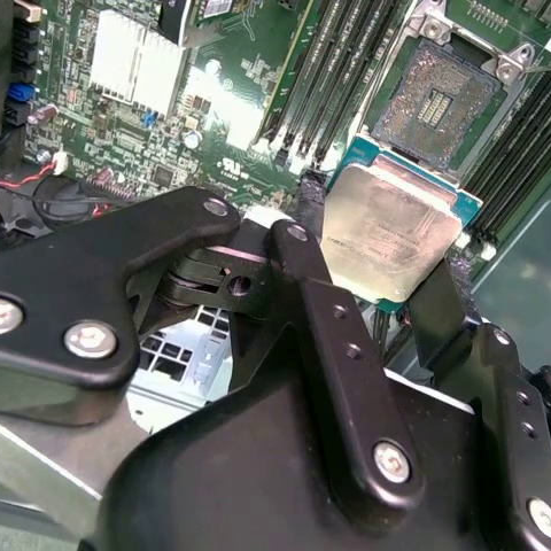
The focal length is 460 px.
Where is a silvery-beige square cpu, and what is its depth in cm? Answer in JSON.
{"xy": [394, 224], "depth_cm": 14.3}
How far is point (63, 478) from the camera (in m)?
0.056
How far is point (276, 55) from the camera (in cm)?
24.8
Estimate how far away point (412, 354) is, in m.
0.373
